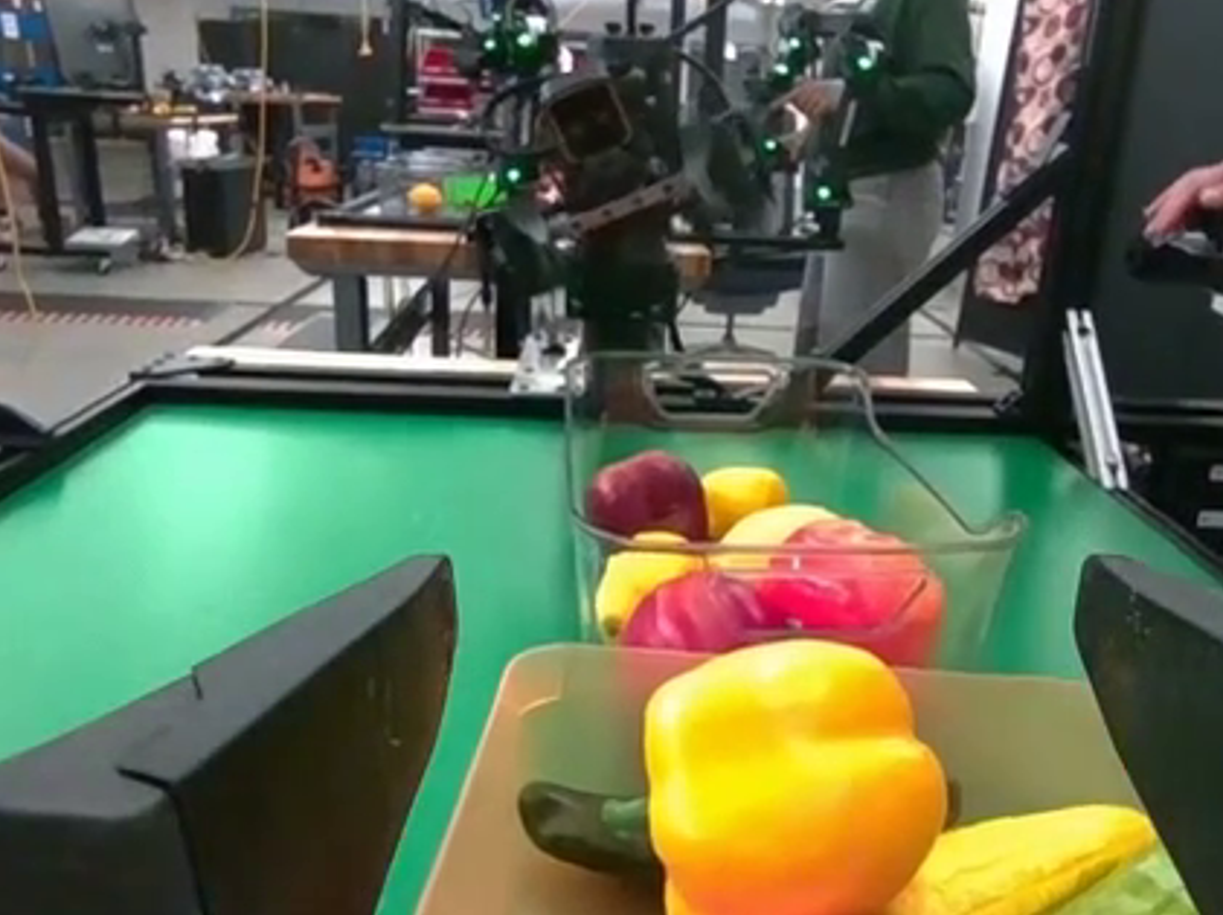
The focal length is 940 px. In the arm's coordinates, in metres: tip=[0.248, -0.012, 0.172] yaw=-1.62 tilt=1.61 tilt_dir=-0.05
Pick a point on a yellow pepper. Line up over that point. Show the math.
Yellow pepper: pixel (797, 797)
Spot straight below the gripper: below the image
Gap right in the image ≈ 0.020 m
Gap up in the image ≈ 0.099 m
Image right, in the arm's axes = (cos(yaw), sin(yaw)) = (cos(-1.62), sin(-1.62)) = (-0.049, -0.999)
Image up, in the arm's axes = (-sin(yaw), cos(yaw)) = (0.999, -0.049)
Move = gap right * image right + gap up * image up = 0.020 * (-0.049, -0.999) + 0.099 * (0.999, -0.049) = (0.098, -0.025) m
Target = tip + move = (0.248, -0.012) + (0.098, -0.025) = (0.346, -0.037) m
Length of the move = sqrt(0.098^2 + (-0.025)^2) = 0.101 m
Already lined up (within 0.02 m)? 0.101 >= 0.02, so no
